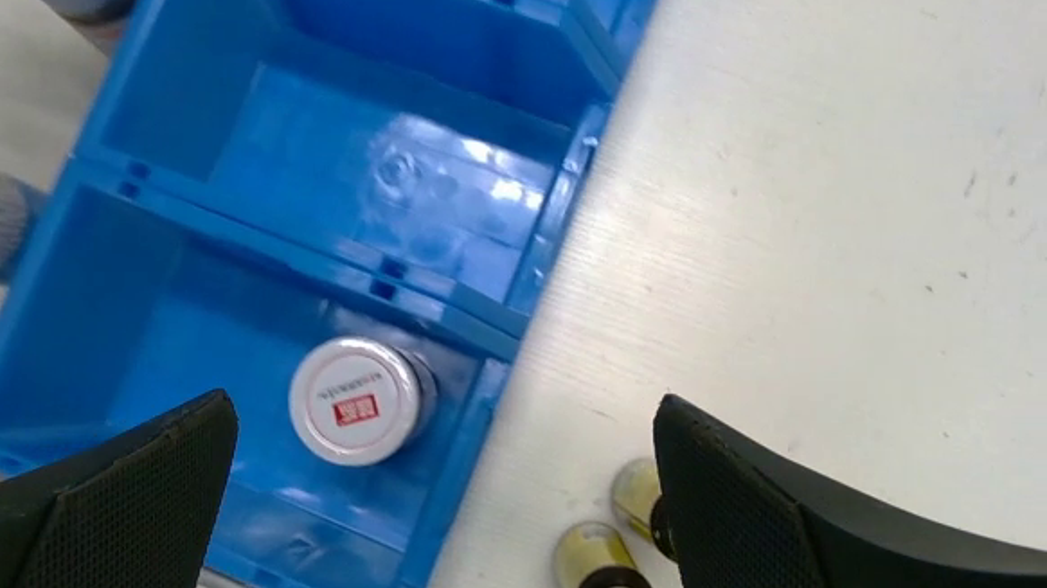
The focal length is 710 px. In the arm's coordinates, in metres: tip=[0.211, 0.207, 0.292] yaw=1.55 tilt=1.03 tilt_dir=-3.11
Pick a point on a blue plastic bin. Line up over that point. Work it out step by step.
Blue plastic bin: pixel (346, 128)
Spot straight below the gripper: (500, 423)
Offset right in the image ≈ -0.099 m
Offset up in the image ≈ 0.184 m
Image right, in the arm's axes = (cos(yaw), sin(yaw)) = (cos(1.55), sin(1.55)) = (0.021, 1.000)
Image up, in the arm's axes = (-sin(yaw), cos(yaw)) = (-1.000, 0.021)
Move = offset right · image right + offset up · image up = -0.099 · (0.021, 1.000) + 0.184 · (-1.000, 0.021) = (-0.186, -0.095) m
Target = tip + move = (0.211, 0.207) + (-0.186, -0.095) = (0.025, 0.112) m
Length of the move = √((-0.186)² + (-0.095)²) = 0.209 m
Lined up to begin with (within 0.02 m)? 0.209 ≥ 0.02, so no
